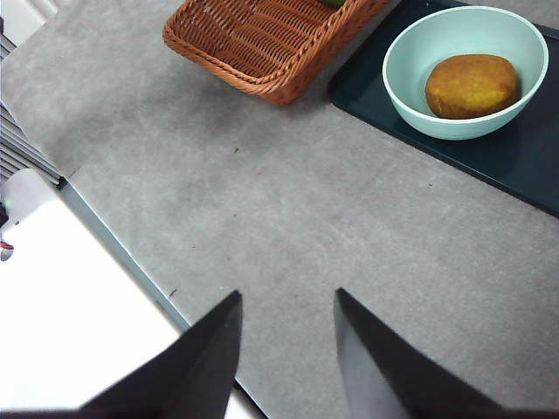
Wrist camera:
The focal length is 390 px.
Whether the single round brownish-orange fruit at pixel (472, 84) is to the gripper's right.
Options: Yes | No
Yes
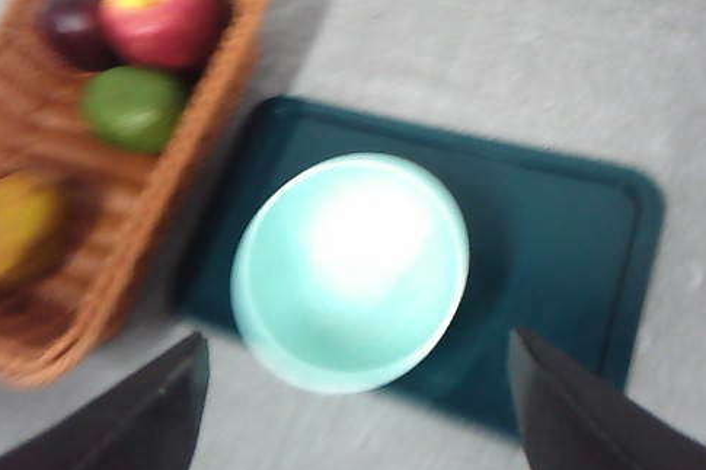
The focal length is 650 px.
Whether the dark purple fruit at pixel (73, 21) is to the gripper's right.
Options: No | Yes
No
